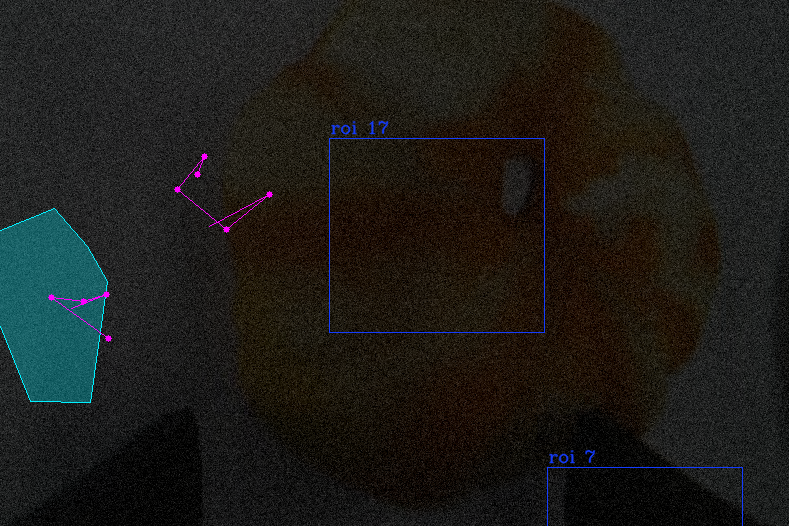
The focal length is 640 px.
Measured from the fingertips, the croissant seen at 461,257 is 4.4 centimetres away.
